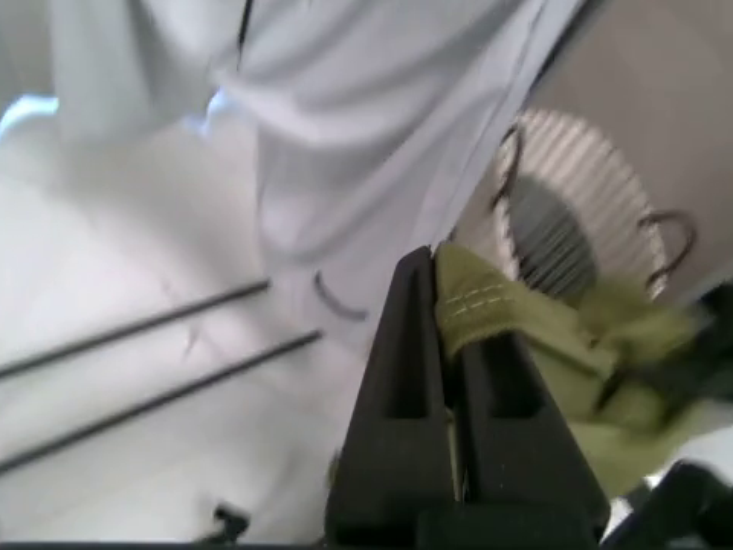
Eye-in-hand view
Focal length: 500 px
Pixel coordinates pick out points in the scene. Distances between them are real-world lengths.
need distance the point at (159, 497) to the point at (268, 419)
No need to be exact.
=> approximately 20 centimetres
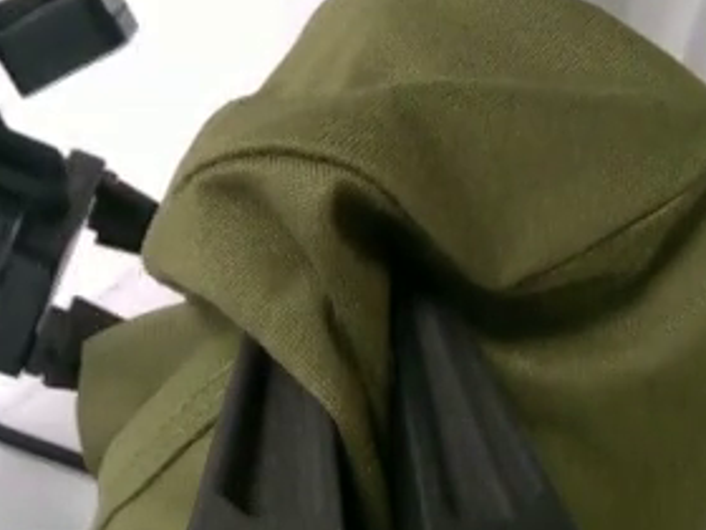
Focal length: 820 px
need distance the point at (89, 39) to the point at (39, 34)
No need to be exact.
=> approximately 2 centimetres
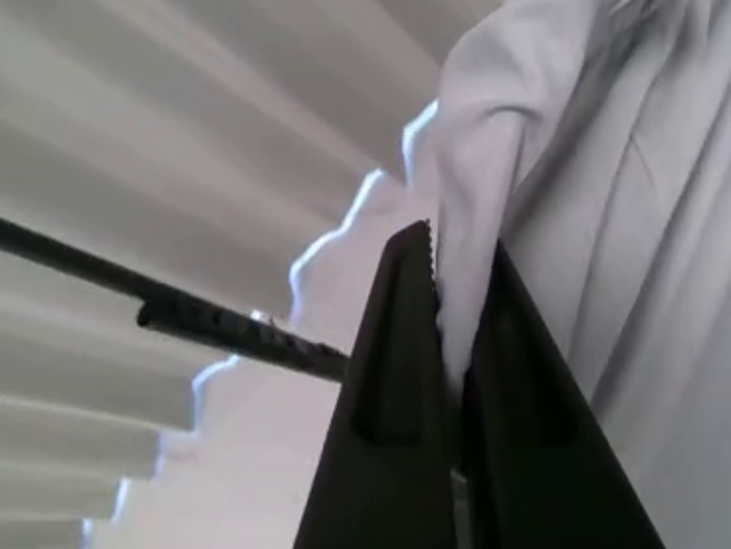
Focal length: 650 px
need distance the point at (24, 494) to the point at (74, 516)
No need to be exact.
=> approximately 17 centimetres
